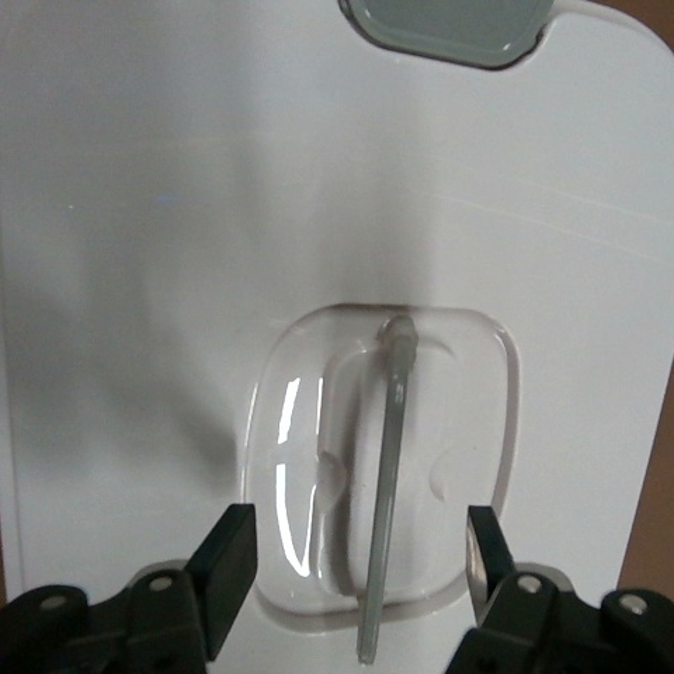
(1) in my own camera frame should I move up or down so I'm pointing straight at the thin grey handle bar at pixel [393, 464]
Solution: Up.
(2) I need to line up with the thin grey handle bar at pixel [393, 464]. How far sideways?
Solution: Right by 1.0 cm.
(3) Looking at this photo, what's the depth of the thin grey handle bar at pixel [393, 464]?
Solution: 17.9 cm.
